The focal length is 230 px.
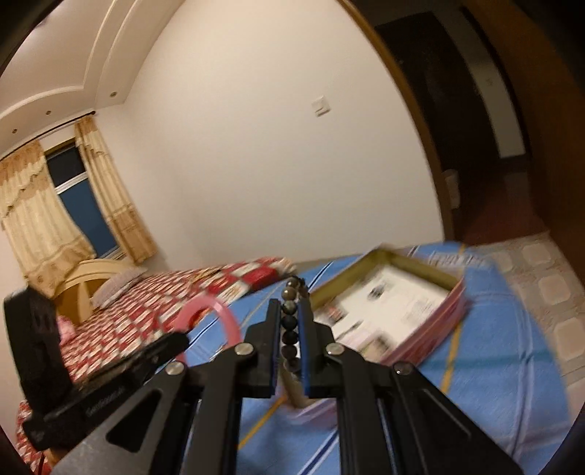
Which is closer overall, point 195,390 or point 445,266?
point 195,390

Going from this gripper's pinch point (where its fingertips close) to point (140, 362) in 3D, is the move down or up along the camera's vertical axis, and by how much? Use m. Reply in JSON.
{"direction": "down", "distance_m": 0.029}

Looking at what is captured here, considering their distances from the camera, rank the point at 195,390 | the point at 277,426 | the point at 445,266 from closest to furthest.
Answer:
the point at 195,390, the point at 277,426, the point at 445,266

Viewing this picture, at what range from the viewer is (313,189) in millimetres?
1374

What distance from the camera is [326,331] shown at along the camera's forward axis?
3.67 inches

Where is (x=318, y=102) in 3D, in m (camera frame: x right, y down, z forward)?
(0.183, -0.827, 1.057)

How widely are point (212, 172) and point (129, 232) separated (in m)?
1.107

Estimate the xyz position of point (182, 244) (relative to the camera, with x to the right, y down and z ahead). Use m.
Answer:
(-1.186, -0.052, 2.377)

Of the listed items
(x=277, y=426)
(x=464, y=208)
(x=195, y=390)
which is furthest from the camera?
(x=464, y=208)

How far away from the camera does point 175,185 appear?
202.9 centimetres

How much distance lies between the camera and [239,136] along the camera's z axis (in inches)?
55.68

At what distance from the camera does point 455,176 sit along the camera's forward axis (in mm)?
1376

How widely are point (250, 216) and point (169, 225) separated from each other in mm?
1152

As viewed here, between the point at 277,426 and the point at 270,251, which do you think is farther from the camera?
the point at 270,251

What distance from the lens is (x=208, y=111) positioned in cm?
140.3

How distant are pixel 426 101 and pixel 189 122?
8.063 feet

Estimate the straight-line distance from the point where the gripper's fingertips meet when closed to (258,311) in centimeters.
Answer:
26.7

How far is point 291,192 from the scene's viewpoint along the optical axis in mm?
1464

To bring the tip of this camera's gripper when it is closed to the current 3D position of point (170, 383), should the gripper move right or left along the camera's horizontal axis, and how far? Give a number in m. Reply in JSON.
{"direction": "left", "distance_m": 0.039}

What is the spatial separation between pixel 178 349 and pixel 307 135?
1.312 m

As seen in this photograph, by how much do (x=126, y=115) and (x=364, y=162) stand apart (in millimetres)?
2704

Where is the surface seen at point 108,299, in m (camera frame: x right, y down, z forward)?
(-1.494, 0.421, 1.421)

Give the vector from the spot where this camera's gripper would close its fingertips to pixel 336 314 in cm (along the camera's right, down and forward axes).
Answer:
(6.6, 5.0, 15.5)

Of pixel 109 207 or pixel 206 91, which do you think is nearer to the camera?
pixel 206 91

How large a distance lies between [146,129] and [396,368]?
2680mm

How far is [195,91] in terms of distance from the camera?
52.90 inches

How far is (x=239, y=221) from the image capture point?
1.843 metres
